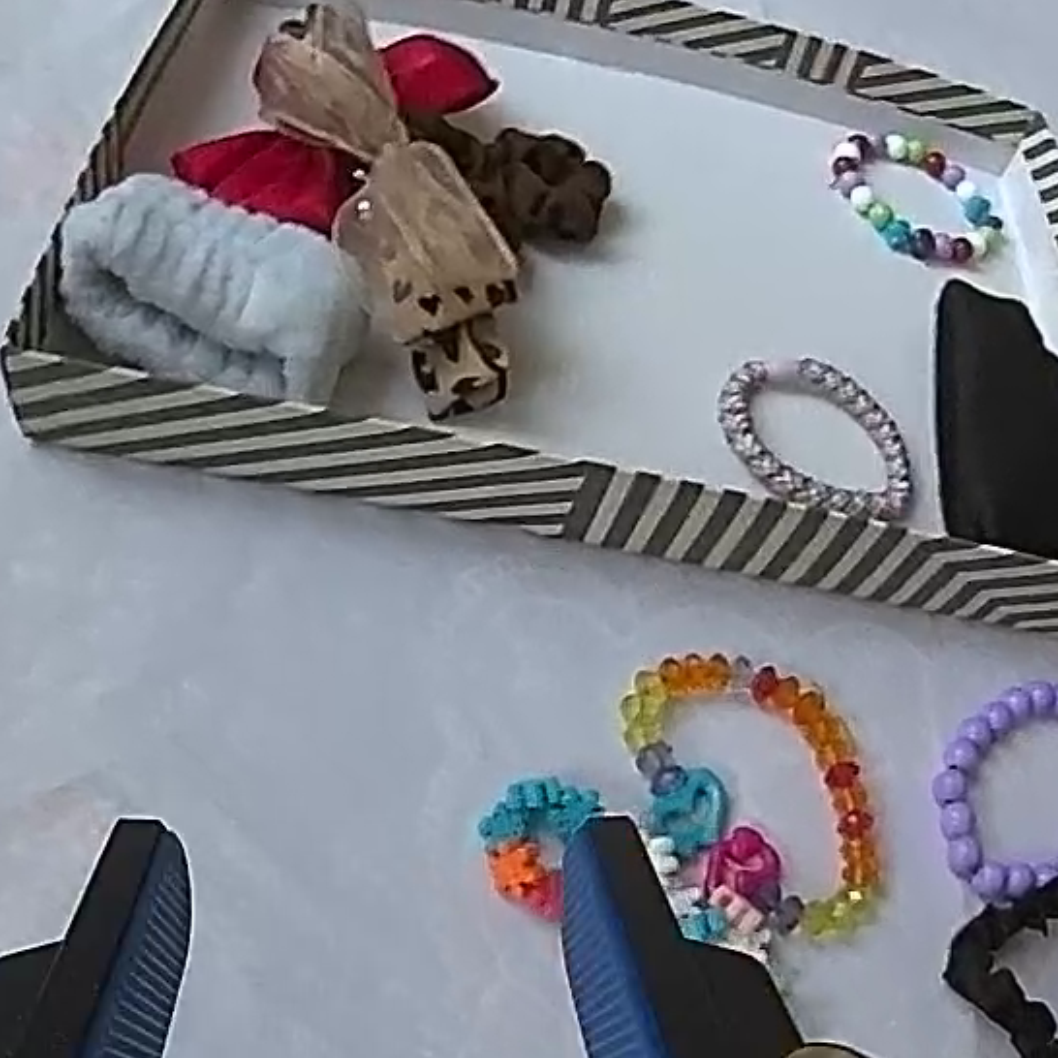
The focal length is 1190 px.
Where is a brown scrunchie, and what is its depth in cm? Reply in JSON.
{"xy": [533, 185], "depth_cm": 35.6}
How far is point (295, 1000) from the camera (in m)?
0.242
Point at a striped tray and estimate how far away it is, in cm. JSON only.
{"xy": [82, 404], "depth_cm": 29.1}
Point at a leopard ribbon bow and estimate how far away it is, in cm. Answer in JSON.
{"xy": [436, 262], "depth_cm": 30.9}
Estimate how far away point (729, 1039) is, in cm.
8.4
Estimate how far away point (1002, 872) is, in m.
0.265
